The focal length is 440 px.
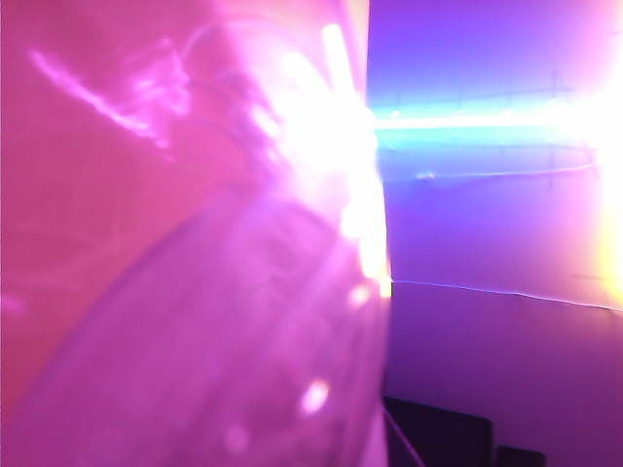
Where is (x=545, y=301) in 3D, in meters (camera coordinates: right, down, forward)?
(0.805, 0.243, 1.569)

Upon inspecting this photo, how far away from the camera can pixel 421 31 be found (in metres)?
1.660

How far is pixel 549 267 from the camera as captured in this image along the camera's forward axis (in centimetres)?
156.8

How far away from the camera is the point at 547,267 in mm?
1569

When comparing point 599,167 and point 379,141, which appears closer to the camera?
point 599,167

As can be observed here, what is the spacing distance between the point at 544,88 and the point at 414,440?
127.4 centimetres

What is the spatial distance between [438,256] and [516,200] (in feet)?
1.113

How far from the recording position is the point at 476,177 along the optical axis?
1.647 m

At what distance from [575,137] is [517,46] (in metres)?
0.377

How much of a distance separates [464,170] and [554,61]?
460 mm

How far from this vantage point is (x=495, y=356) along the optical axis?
63.77 inches

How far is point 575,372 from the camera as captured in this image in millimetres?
1521

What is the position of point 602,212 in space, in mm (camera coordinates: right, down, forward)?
(965, -66, 1507)

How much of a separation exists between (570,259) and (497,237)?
0.802 ft

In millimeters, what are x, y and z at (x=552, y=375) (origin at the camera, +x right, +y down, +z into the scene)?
(818, 497, 1548)

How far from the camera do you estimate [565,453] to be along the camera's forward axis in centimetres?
149.7

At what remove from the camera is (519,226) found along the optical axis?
63.08 inches

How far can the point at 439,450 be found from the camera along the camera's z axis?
1.434 m

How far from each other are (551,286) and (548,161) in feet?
1.446
